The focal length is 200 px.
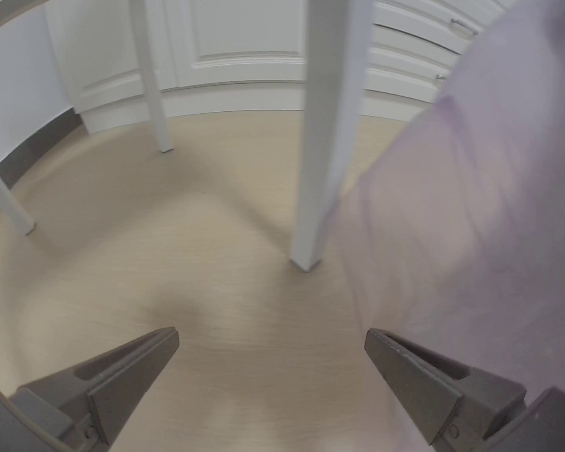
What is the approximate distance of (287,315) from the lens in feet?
0.562

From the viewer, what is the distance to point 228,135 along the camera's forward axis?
1.399 feet

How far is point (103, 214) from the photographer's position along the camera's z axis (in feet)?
0.813

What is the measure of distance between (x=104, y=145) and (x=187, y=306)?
0.570 m

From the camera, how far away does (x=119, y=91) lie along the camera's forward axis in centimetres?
42.7

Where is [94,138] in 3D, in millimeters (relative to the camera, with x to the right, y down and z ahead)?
(-597, -289, 472)

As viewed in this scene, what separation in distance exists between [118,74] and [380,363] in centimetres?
77.4

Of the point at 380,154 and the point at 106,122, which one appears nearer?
the point at 380,154

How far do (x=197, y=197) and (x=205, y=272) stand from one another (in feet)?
0.411

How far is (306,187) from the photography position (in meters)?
0.139

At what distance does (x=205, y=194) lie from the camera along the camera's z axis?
28.2 centimetres

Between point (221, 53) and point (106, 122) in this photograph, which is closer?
point (221, 53)

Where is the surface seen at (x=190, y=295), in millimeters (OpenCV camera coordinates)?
(-88, 67, 177)

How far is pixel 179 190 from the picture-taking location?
0.286 m

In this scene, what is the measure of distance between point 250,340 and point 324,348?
0.205ft

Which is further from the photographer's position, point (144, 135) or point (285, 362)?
point (144, 135)

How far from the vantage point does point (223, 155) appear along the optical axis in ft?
1.184

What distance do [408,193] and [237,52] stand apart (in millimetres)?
512

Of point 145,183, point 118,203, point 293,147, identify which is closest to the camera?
point 118,203

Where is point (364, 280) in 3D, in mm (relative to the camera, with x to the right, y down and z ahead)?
(84, 55, 199)

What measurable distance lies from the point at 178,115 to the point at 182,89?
8.5cm

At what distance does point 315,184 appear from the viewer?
13.1cm

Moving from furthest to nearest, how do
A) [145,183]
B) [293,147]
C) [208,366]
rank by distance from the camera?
[293,147] > [145,183] > [208,366]
